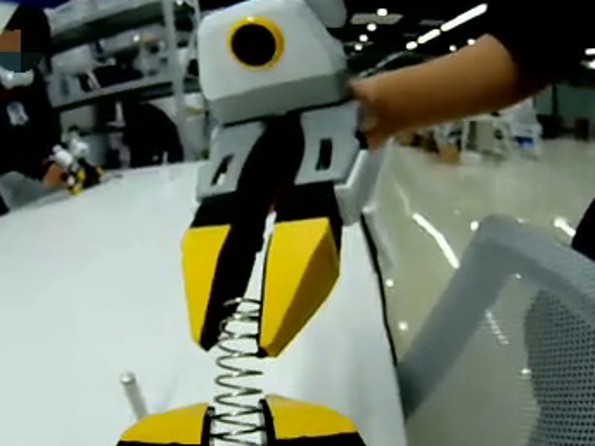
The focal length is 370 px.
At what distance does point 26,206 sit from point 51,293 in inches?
36.11

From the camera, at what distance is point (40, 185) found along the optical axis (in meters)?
1.21

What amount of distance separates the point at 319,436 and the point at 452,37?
6.66m

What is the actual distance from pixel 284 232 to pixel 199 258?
33 mm

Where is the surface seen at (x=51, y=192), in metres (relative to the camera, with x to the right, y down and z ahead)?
(-1.019, -0.136, 1.278)

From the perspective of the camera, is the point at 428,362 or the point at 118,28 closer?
the point at 428,362

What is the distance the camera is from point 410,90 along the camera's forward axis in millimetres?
266

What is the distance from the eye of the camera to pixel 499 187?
11.108 feet

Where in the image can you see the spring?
(236,379)

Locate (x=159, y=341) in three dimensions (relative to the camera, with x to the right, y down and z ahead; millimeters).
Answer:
(-148, 132, 367)

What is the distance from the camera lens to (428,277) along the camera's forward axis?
202.3 centimetres

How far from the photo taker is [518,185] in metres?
3.40

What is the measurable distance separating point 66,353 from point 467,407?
0.40 metres

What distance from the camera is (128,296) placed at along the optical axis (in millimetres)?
465

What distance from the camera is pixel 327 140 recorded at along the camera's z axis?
0.17 m

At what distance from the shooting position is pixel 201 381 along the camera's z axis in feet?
1.02

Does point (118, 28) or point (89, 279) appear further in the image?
point (118, 28)

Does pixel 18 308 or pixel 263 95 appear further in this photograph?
pixel 18 308
